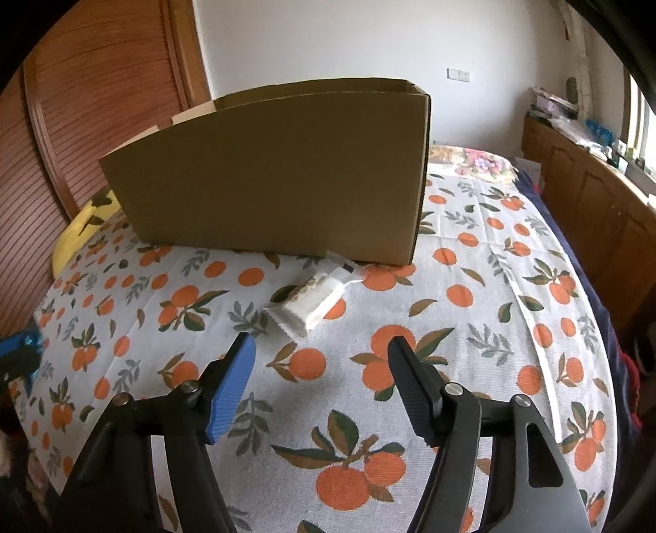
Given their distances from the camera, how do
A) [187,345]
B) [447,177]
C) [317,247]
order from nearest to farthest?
[187,345]
[317,247]
[447,177]

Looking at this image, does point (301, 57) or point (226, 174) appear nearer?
point (226, 174)

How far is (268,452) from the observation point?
10.4 centimetres

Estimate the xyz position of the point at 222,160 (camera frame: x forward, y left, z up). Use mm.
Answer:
(151, 67, 75)

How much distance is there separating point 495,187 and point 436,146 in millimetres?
932

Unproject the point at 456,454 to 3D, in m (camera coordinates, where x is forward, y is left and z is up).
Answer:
(0.045, -0.034, -0.047)

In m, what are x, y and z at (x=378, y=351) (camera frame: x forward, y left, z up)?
(0.142, -0.034, -0.047)

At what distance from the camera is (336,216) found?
0.548ft

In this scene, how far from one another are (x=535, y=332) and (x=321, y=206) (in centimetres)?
17.8

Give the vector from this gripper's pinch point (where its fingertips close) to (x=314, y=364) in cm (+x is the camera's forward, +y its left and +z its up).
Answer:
(1.1, 0.5, -1.8)

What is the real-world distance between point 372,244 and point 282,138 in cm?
9.4

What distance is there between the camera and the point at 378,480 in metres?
0.09

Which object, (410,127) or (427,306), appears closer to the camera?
(410,127)

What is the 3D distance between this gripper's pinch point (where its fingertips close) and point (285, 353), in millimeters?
32

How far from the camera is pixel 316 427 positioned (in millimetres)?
114

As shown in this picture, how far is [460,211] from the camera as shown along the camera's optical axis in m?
0.23

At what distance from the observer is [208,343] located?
0.15 meters

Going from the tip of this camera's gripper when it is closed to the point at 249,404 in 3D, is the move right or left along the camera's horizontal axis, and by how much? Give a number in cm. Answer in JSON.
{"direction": "left", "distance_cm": 4.2}

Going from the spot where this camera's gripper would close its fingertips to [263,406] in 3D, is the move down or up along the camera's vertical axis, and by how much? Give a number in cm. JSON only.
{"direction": "down", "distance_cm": 3.9}

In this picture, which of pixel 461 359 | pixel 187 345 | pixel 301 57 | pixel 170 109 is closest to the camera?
pixel 461 359

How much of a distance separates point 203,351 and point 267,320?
50 millimetres

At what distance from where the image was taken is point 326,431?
0.365 feet

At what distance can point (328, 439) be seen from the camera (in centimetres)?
10.8

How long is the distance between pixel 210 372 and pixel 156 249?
0.741 feet

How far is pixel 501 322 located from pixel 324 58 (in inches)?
78.16

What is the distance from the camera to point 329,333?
0.15 m

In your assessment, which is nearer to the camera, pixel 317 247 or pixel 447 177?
pixel 317 247
